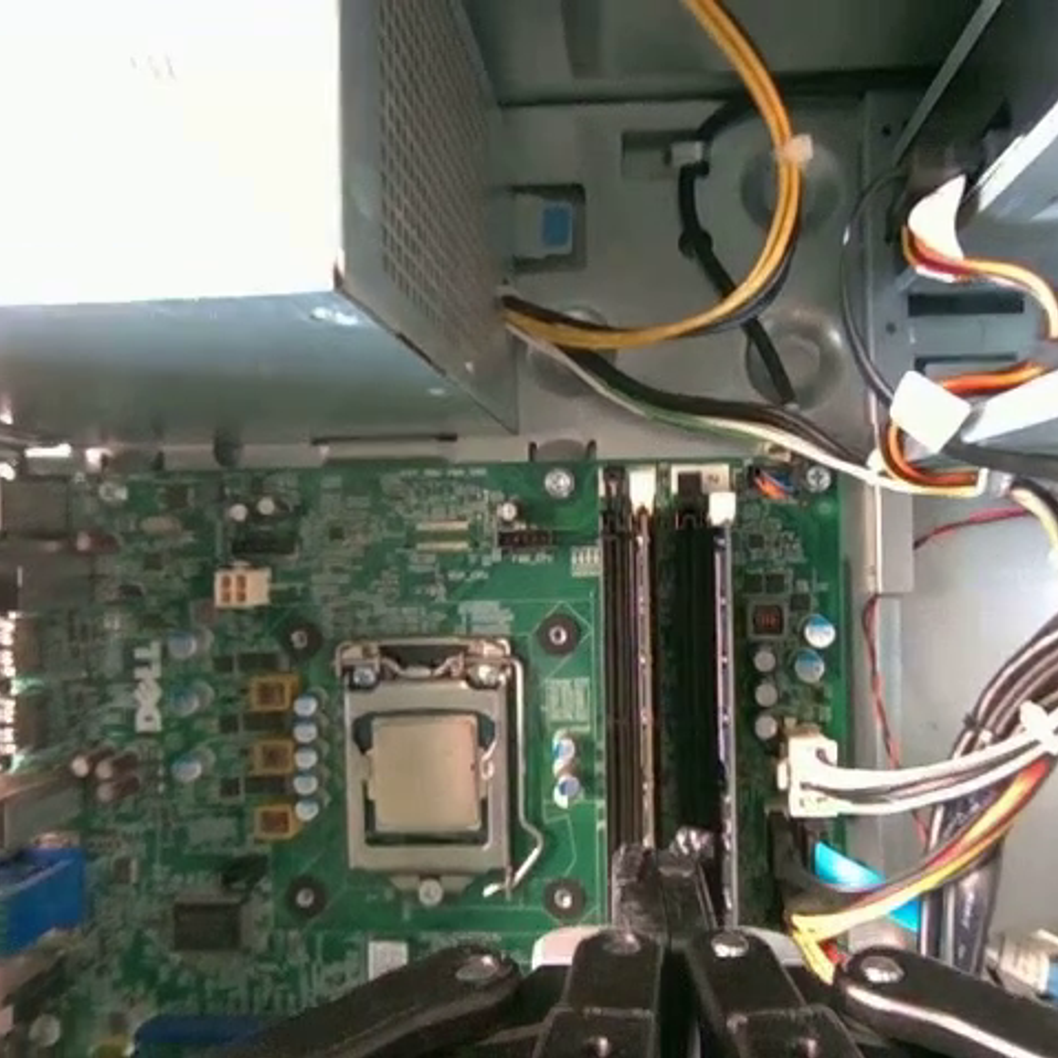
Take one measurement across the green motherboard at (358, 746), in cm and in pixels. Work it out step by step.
True size ≈ 21.8 cm
Endpoints: (76, 768), (847, 709)
Size in pixels = √((847 - 76)² + (768 - 709)²) = 773 px
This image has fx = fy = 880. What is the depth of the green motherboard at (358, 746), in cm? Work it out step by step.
Distance = focal length × true size / size in pixels = 880 × 21.8 / 773 = 24.8 cm
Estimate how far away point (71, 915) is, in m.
0.25
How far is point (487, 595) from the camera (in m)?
0.25
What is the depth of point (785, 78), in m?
0.25
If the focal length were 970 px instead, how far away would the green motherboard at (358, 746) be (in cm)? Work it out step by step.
Distance = focal length × true size / size in pixels = 970 × 21.8 / 773 = 27.4 cm
